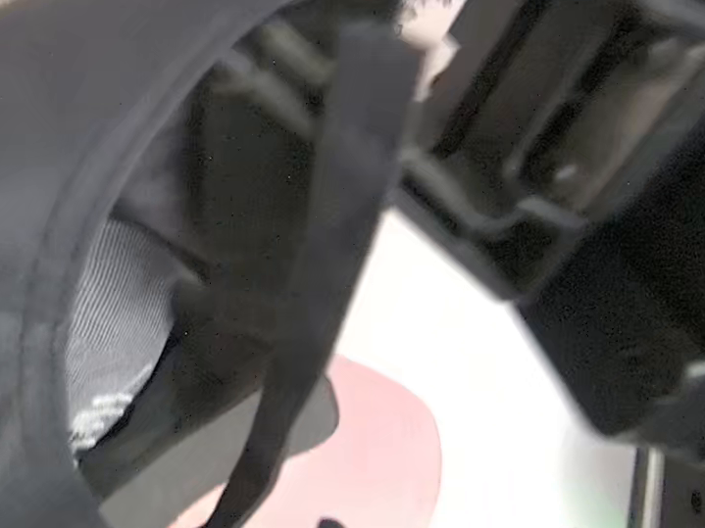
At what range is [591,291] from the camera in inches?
4.93

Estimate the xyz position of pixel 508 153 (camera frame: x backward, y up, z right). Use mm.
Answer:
(-124, 18, 24)

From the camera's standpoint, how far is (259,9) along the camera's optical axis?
0.090 meters

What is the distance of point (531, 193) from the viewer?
121mm

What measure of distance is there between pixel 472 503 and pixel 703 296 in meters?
0.420

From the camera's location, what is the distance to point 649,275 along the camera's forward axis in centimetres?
12.2

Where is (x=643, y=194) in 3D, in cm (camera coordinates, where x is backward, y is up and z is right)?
(-12.2, 1.1, 4.2)

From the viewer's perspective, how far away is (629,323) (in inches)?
4.73

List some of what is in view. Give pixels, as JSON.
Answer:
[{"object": "strap", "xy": [321, 264]}]

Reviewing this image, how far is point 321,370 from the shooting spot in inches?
4.67

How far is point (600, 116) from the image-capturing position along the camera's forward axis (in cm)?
11.7

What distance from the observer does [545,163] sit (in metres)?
0.122
